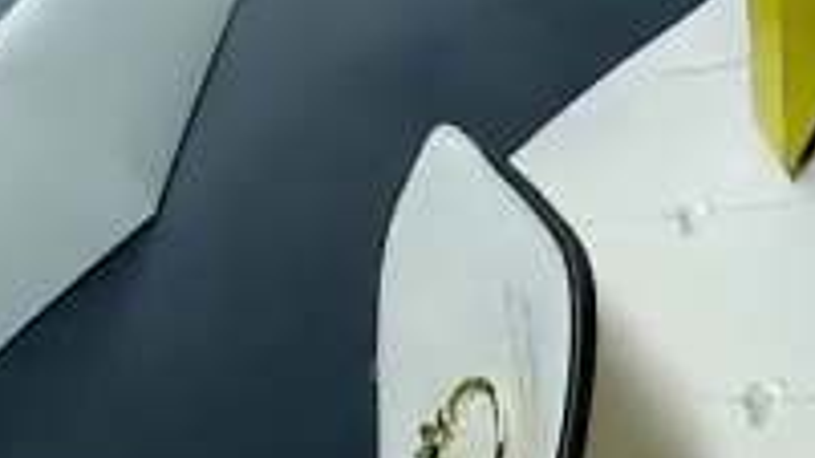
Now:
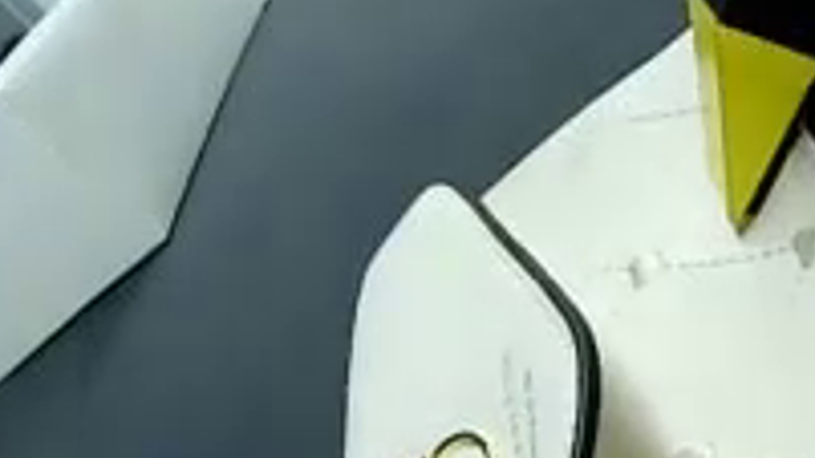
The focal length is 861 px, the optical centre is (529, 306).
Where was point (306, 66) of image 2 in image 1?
[291, 40]
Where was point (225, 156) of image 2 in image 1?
[209, 131]
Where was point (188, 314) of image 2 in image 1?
[178, 289]
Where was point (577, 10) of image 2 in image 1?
out of view
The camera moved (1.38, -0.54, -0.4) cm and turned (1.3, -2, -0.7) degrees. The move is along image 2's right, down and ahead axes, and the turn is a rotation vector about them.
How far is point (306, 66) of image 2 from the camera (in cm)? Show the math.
In image 1: (291, 40)
Lens distortion: too large to triangulate
Depth by eye ≈ 56.4 cm
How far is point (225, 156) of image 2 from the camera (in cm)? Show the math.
In image 1: (209, 131)
Lens distortion: too large to triangulate
Depth by eye ≈ 55.6 cm
